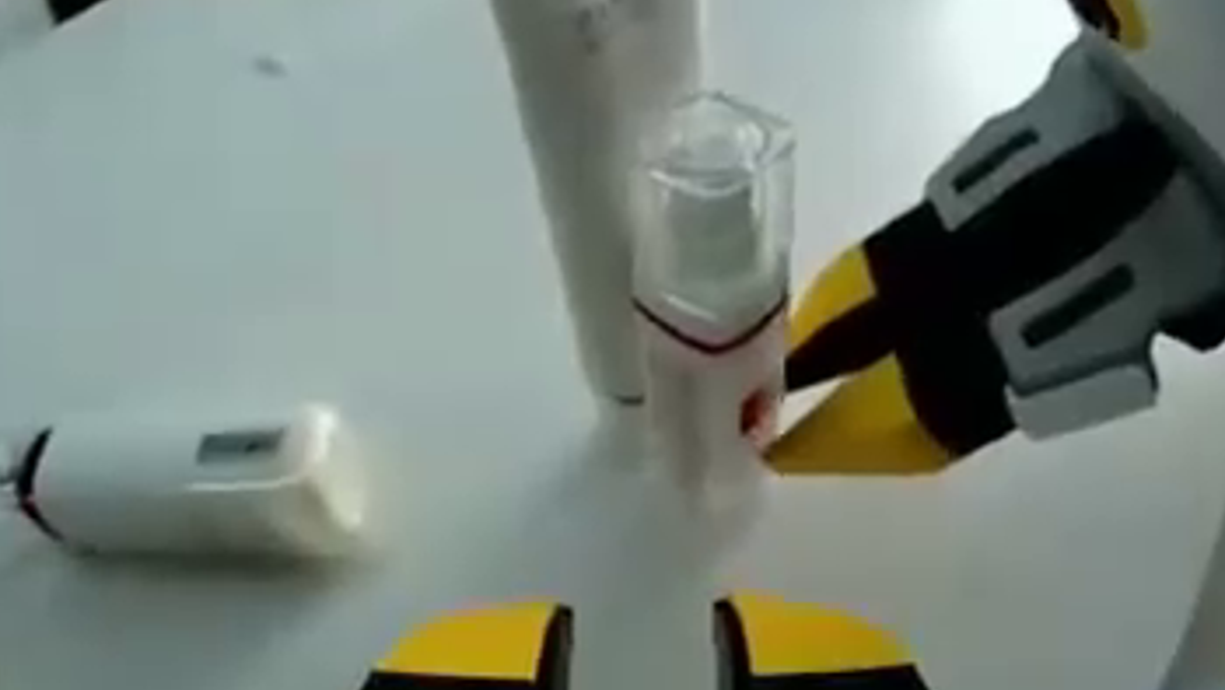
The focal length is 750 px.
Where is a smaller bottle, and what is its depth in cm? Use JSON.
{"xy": [712, 187], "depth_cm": 13.1}
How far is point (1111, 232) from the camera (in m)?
0.135
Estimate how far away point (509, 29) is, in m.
0.130
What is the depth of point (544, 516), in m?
0.213
